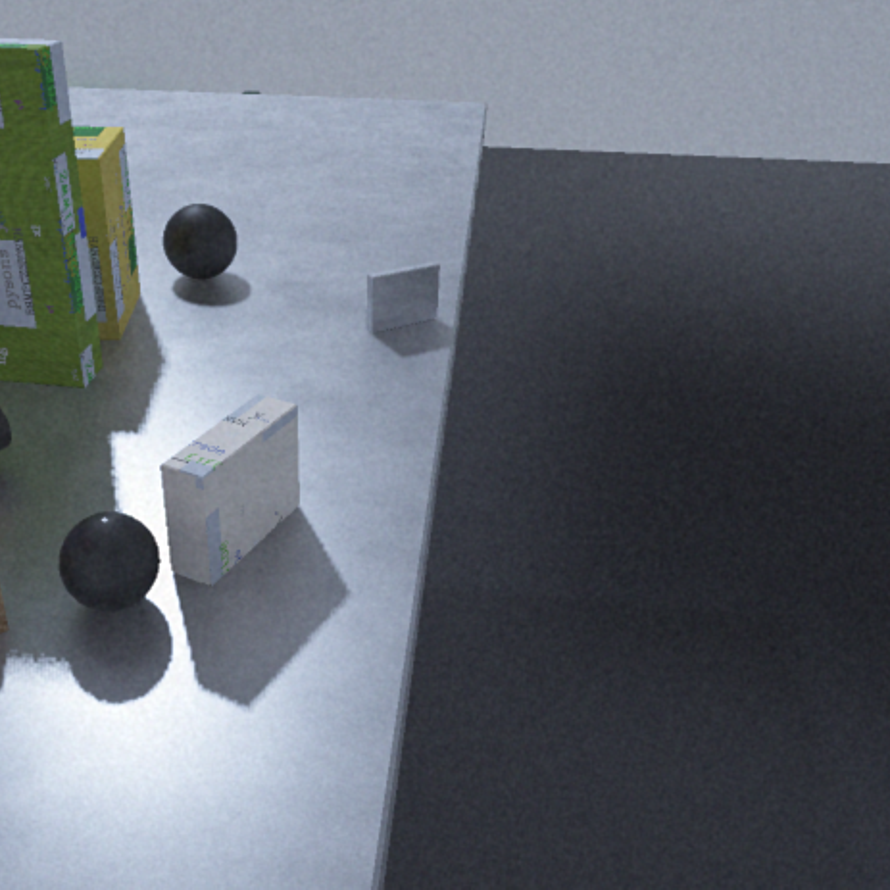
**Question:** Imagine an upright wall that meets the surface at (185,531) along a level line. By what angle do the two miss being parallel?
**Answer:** 0°

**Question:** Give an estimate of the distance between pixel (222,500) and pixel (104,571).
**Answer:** 5.9 cm

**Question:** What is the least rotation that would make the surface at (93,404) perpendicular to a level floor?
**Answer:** 90°

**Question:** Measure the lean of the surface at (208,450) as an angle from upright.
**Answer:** 90°

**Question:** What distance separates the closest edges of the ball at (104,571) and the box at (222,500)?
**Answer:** 0.8 cm

